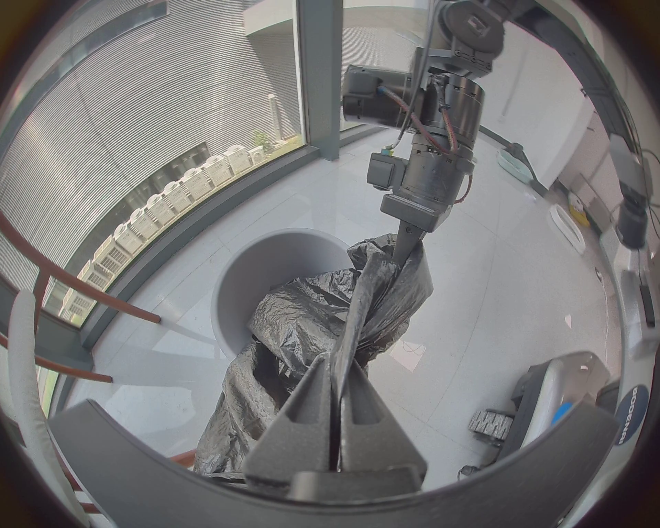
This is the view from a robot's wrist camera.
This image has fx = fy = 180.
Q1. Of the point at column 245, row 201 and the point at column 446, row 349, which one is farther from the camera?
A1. The point at column 245, row 201.

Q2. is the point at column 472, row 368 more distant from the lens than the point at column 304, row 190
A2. No.

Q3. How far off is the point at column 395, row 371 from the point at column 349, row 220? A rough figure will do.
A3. 49 centimeters.

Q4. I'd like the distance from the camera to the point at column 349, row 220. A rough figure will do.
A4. 63 centimeters.

